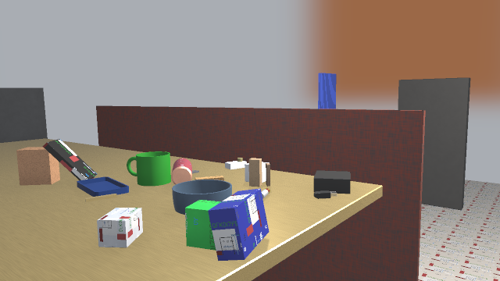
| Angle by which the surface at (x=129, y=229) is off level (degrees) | 90 deg |
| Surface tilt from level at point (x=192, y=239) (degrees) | 90 deg |
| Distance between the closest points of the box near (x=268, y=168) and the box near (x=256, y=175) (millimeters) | 11 millimeters |
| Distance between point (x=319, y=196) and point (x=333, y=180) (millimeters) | 64 millimeters |
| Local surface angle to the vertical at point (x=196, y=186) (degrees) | 2 deg |
